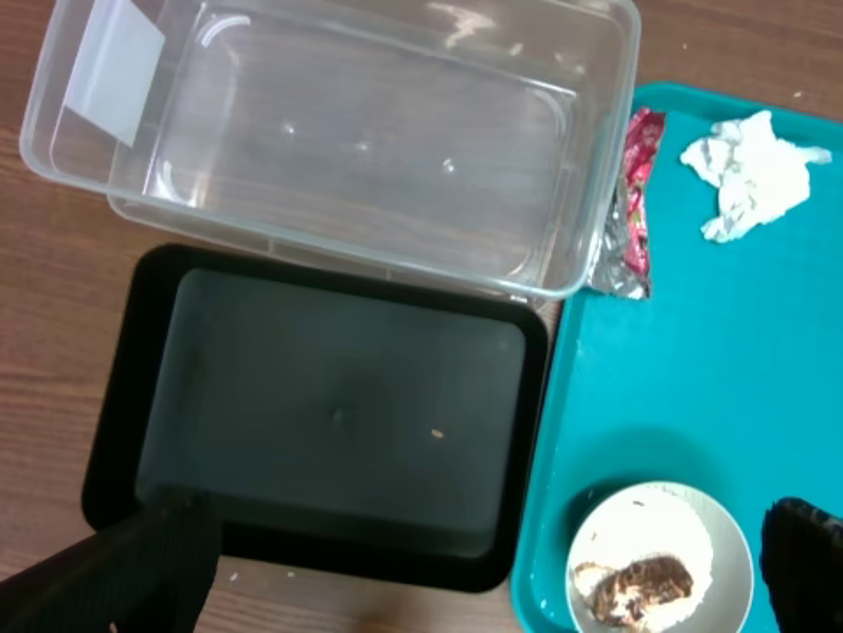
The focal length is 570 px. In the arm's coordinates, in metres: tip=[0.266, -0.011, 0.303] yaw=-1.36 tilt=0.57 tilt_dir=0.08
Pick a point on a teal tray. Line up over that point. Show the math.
Teal tray: at (763, 387)
Spot straight below the gripper: (454, 412)
Offset right in the picture ≈ 0.226 m
Offset up in the picture ≈ 0.019 m
Picture right, in the arm's axes = (cos(yaw), sin(yaw)) = (cos(-1.36), sin(-1.36)) = (0.209, -0.978)
Picture up, in the arm's axes = (-sin(yaw), cos(yaw)) = (0.978, 0.209)
Move = offset right × picture right + offset up × picture up = 0.226 × (0.209, -0.978) + 0.019 × (0.978, 0.209) = (0.066, -0.217) m
New position = tip + move = (0.266, -0.011) + (0.066, -0.217) = (0.332, -0.228) m
Length of the move = √(0.066² + (-0.217)²) = 0.227 m
Lined up already (within 0.02 m)? 0.227 ≥ 0.02, so no
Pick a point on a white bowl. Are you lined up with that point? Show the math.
White bowl: at (622, 537)
Spot straight below the gripper: (454, 412)
Offset right in the picture ≈ 0.116 m
Offset up in the picture ≈ -0.083 m
Picture right, in the arm's axes = (cos(yaw), sin(yaw)) = (cos(-1.36), sin(-1.36)) = (0.209, -0.978)
Picture up, in the arm's axes = (-sin(yaw), cos(yaw)) = (0.978, 0.209)
Move = offset right × picture right + offset up × picture up = 0.116 × (0.209, -0.978) + (-0.083) × (0.978, 0.209) = (-0.057, -0.131) m
New position = tip + move = (0.266, -0.011) + (-0.057, -0.131) = (0.209, -0.142) m
Length of the move = √((-0.057)² + (-0.131)²) = 0.143 m
Lined up (within 0.02 m)? 0.143 ≥ 0.02, so no
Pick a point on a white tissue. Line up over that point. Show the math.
White tissue: at (750, 164)
Spot straight below the gripper: (454, 412)
Offset right in the picture ≈ 0.206 m
Offset up in the picture ≈ 0.177 m
Picture right, in the arm's axes = (cos(yaw), sin(yaw)) = (cos(-1.36), sin(-1.36)) = (0.209, -0.978)
Picture up, in the arm's axes = (-sin(yaw), cos(yaw)) = (0.978, 0.209)
Move = offset right × picture right + offset up × picture up = 0.206 × (0.209, -0.978) + 0.177 × (0.978, 0.209) = (0.216, -0.164) m
New position = tip + move = (0.266, -0.011) + (0.216, -0.164) = (0.482, -0.175) m
Length of the move = √(0.216² + (-0.164)²) = 0.271 m
Lined up already (within 0.02 m)? 0.271 ≥ 0.02, so no
